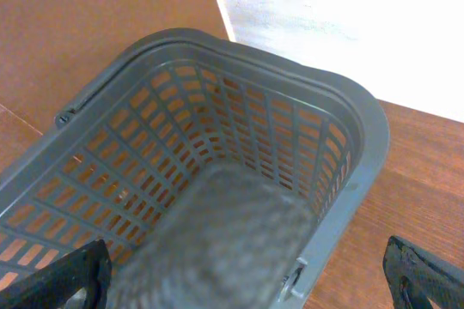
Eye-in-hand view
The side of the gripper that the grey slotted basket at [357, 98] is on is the right.
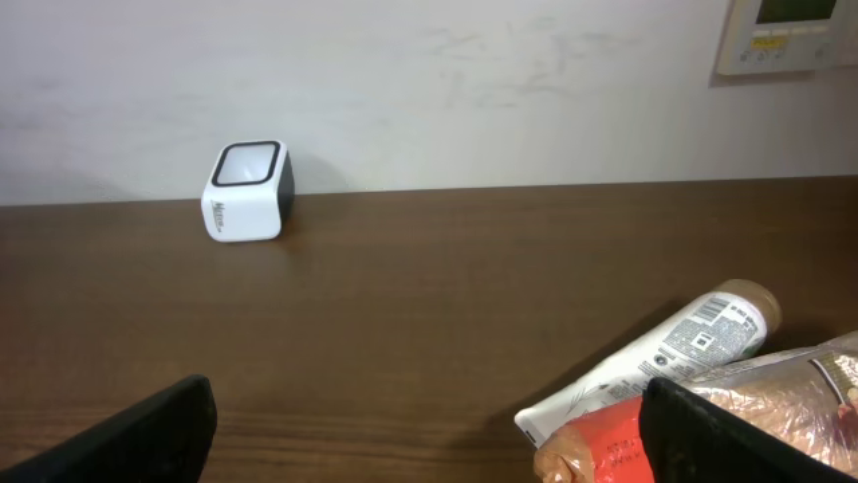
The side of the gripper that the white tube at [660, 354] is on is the right.
